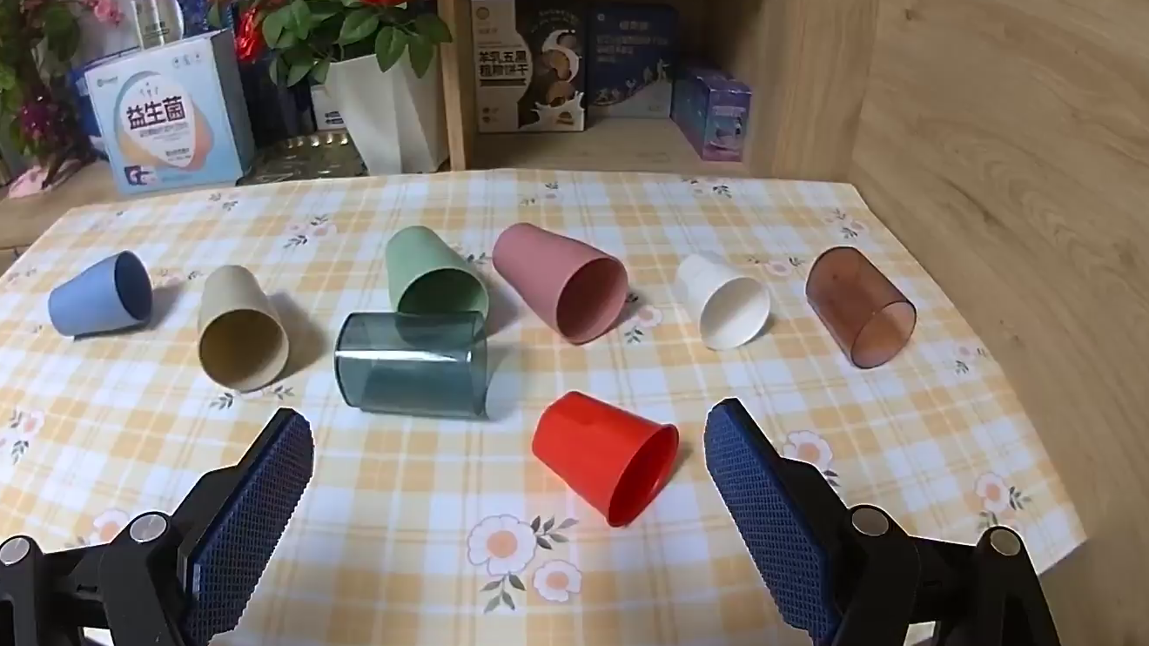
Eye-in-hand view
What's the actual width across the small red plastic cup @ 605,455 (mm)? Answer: Looks like 54 mm.
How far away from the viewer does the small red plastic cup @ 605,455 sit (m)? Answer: 0.266 m from the camera.
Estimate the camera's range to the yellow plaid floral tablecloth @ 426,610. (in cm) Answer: Roughly 24.5 cm from the viewpoint.
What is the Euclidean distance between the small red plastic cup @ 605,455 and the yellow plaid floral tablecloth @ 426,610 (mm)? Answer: Roughly 128 mm.
